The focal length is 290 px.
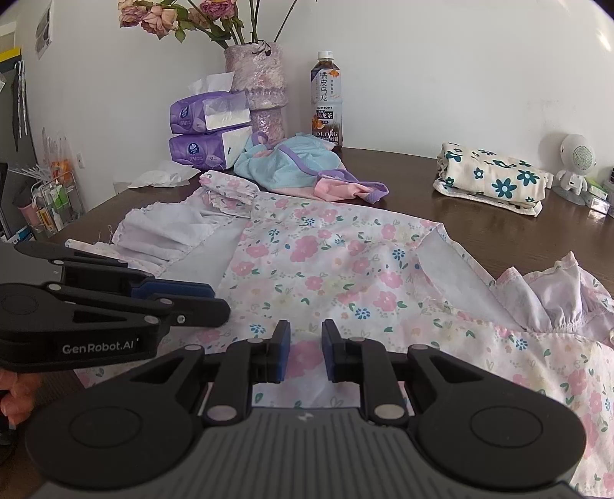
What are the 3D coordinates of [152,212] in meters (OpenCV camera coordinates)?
(-0.168, -0.051, 0.276)

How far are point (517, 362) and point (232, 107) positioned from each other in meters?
0.515

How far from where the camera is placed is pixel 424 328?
171 millimetres

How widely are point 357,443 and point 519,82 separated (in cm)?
64.1

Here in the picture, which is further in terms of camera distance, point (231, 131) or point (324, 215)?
point (231, 131)

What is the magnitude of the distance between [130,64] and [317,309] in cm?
110.4

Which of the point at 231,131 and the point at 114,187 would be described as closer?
the point at 231,131

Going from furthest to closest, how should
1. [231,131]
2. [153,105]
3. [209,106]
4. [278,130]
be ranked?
[153,105]
[278,130]
[231,131]
[209,106]

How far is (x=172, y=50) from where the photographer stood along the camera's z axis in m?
0.628

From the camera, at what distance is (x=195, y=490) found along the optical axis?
0.032 m

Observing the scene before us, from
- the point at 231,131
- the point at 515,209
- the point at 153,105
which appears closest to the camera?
the point at 515,209

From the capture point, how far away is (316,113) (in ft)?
1.722

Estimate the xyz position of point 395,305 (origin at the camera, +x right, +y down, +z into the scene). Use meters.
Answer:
(0.061, 0.032, 0.190)

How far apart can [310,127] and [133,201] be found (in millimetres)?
411

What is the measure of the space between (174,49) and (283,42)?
387 mm

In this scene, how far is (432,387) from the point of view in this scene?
0.062m

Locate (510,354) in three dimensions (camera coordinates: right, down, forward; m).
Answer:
(0.132, 0.061, 0.143)

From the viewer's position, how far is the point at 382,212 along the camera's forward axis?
0.282 metres

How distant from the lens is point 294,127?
620mm

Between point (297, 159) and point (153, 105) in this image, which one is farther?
point (153, 105)

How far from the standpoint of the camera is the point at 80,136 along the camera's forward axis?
3.437 ft

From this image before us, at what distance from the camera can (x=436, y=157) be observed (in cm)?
53.1

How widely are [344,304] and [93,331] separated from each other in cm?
15.2
